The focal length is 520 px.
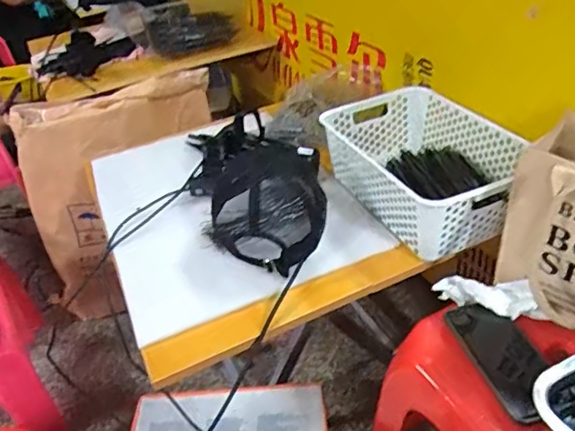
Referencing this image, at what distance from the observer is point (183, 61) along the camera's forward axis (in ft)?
4.35

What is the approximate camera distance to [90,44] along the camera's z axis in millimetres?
1365

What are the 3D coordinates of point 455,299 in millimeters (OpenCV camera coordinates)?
(219, 109, 673)

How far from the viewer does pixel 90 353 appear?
1.25m

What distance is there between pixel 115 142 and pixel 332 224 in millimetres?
605

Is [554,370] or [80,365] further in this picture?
[80,365]

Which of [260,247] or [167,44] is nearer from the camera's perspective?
[260,247]

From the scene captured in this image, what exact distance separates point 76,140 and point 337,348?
29.49 inches

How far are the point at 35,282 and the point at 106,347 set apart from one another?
422 mm

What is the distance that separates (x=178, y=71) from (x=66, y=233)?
47.3 centimetres

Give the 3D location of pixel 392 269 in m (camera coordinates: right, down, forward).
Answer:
(0.143, 0.073, 0.701)

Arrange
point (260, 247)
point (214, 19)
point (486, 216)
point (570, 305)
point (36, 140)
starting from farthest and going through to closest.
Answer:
point (214, 19)
point (36, 140)
point (260, 247)
point (486, 216)
point (570, 305)

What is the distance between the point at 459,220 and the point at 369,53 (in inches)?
21.41

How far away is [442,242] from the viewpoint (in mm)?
677

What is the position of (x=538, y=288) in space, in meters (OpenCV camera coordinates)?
(0.309, 0.090, 0.634)

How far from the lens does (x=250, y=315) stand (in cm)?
65.8

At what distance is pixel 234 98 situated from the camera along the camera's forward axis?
6.930ft

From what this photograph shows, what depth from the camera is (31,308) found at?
50.63 inches

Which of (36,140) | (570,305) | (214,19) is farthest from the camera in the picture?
(214,19)

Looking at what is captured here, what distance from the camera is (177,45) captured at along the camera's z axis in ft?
4.36

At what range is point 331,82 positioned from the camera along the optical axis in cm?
108.6

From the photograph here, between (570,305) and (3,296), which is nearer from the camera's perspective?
(570,305)

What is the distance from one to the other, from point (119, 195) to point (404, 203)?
695 mm
